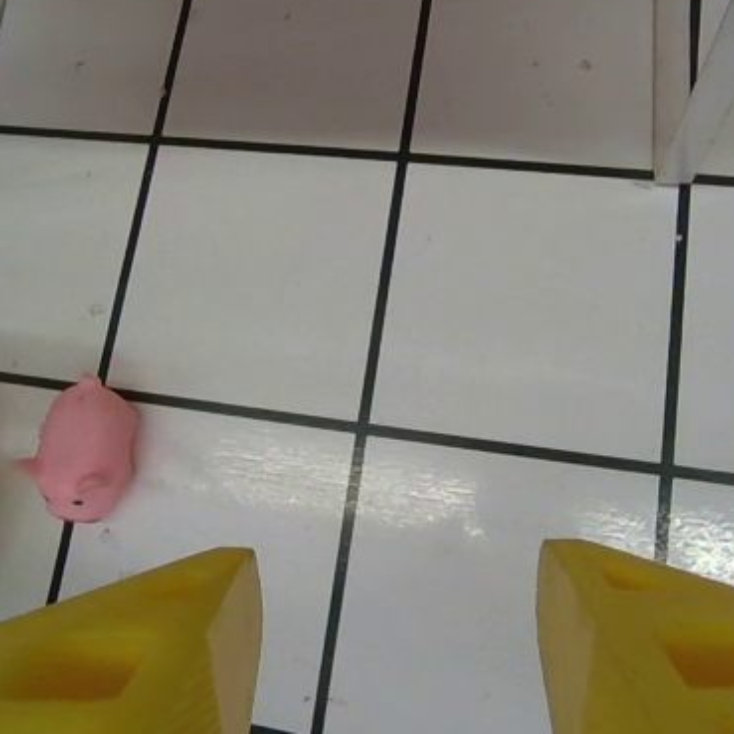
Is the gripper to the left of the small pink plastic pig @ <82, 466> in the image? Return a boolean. false
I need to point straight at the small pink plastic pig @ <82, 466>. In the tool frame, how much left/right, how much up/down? 10cm left, 9cm down
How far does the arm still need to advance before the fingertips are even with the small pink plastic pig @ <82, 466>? 14cm
